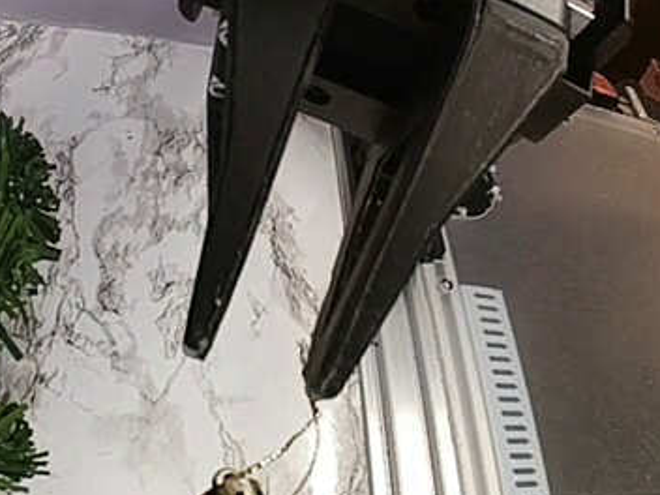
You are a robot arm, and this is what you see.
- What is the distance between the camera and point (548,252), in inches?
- 21.1 in
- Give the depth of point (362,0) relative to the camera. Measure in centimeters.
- 11.9 cm
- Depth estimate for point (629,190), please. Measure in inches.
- 25.5 in
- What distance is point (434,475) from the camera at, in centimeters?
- 37.0 cm
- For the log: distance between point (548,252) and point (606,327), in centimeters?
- 8.4 cm
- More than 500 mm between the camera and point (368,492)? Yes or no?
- no
